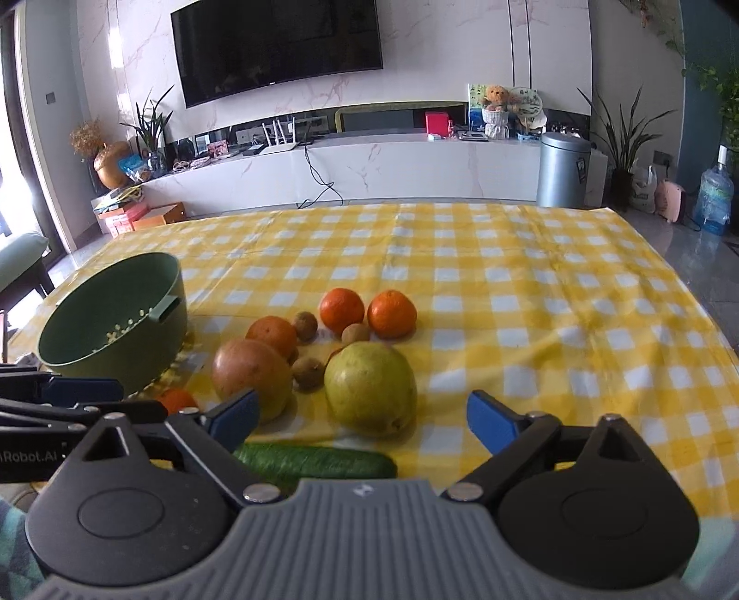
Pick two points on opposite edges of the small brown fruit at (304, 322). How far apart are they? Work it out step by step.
Physical span ≈ 2.8 cm
Edges: (301, 312), (311, 339)
Span in the image = √((311 − 301)² + (339 − 312)²) = 29 px
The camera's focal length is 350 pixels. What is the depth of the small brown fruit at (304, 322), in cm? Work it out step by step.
Depth = focal length × physical span / span in the image = 350 × 2.8 / 29 = 33.8 cm
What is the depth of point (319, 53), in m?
1.446
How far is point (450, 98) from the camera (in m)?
1.587
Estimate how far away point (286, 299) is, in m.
0.402
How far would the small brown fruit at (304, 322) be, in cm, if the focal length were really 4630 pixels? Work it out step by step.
Depth = focal length × physical span / span in the image = 4630 × 2.8 / 29 = 447.0 cm
